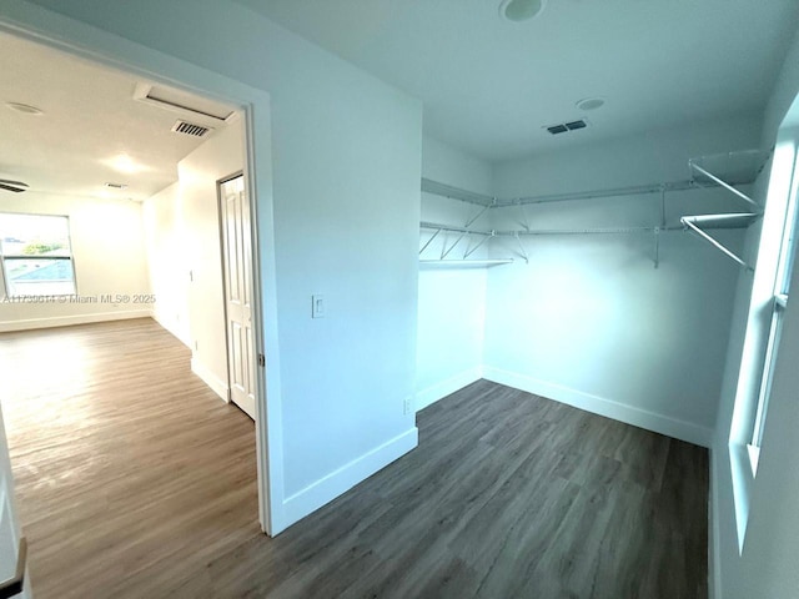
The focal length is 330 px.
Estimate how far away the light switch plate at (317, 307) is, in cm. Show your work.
Edges: (317, 294), (318, 318)
Physical size ~ 13.6 cm
Size in pixels = sqrt((318 - 317)**2 + (318 - 294)**2) = 24 px
Distance from the camera = focal length * physical size / size in pixels = 330 * 13.6 / 24 = 187.0 cm
